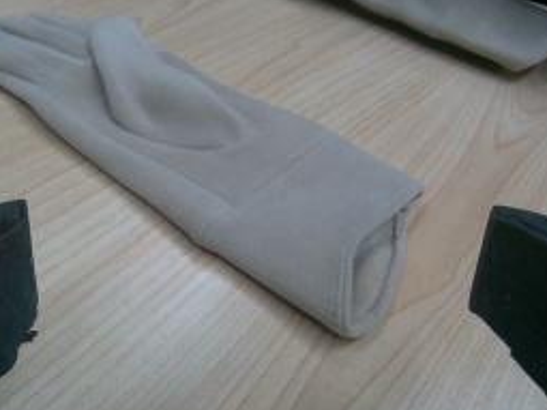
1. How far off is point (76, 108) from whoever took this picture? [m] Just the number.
0.208
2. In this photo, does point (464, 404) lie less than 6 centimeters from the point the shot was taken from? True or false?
False
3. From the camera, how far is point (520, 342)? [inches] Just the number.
3.4
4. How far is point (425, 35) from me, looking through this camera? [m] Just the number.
0.331
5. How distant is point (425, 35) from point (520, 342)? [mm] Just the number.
288
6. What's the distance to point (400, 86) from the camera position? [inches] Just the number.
10.7
